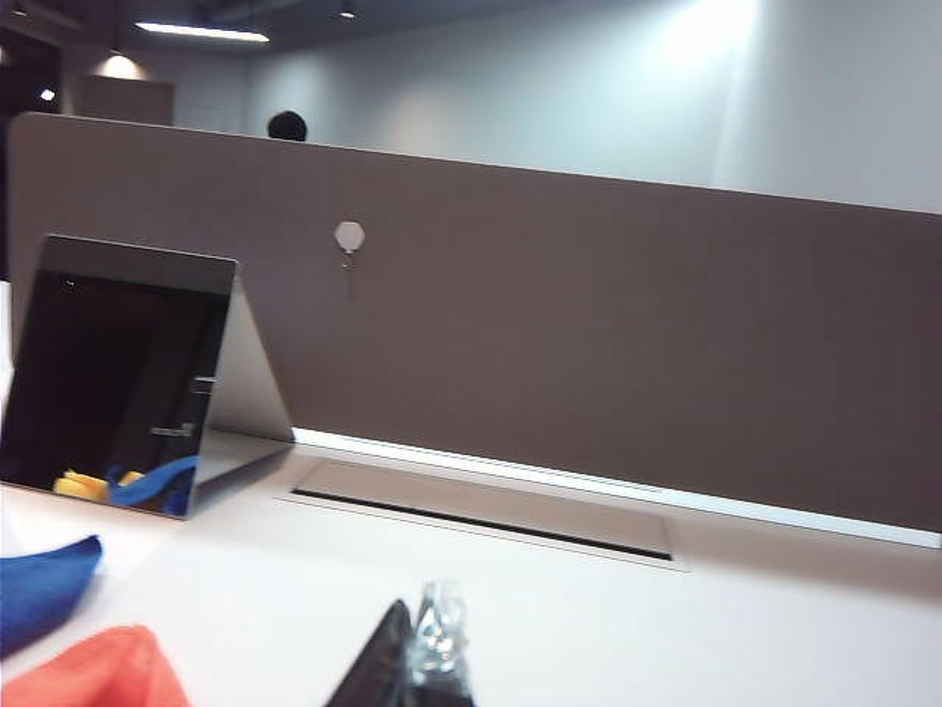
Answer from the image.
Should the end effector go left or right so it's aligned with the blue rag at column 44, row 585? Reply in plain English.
Left, that's it.
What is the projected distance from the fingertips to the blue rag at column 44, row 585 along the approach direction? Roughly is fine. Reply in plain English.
I'd say 22 centimeters.
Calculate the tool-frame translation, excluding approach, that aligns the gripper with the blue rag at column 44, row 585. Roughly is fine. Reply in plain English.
Go 27 centimeters to the left and 27 centimeters down.
